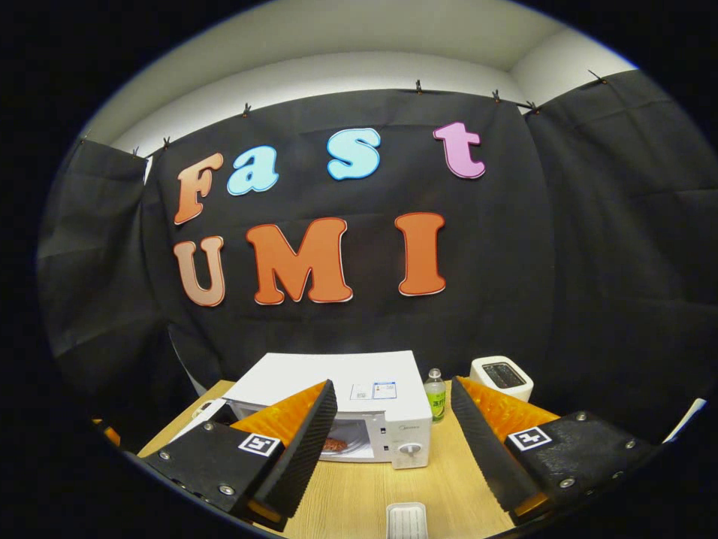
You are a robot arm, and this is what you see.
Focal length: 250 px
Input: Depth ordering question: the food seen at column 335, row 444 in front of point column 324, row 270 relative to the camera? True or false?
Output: true
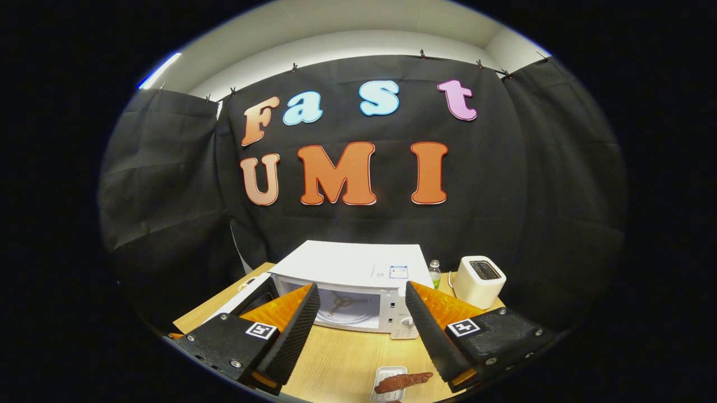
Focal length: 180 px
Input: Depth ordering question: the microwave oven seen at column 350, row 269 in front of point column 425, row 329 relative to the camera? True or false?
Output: false
